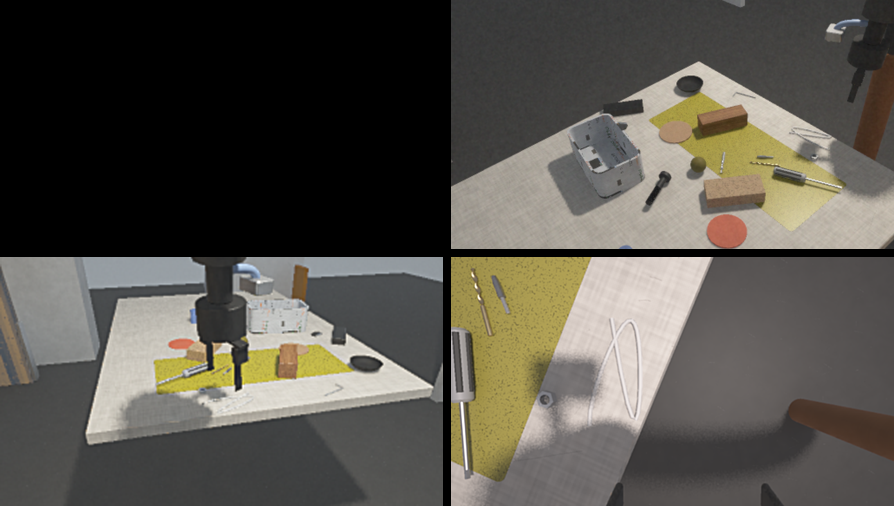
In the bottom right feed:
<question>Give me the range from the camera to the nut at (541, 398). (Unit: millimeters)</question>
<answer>258 mm</answer>
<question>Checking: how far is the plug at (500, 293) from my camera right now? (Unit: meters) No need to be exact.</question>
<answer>0.26 m</answer>
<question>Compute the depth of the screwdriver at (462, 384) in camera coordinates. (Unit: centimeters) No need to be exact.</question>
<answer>25 cm</answer>
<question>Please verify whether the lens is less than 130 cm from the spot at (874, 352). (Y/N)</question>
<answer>Y</answer>
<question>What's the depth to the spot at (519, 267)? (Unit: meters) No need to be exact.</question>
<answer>0.26 m</answer>
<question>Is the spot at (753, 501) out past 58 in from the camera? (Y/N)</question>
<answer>N</answer>
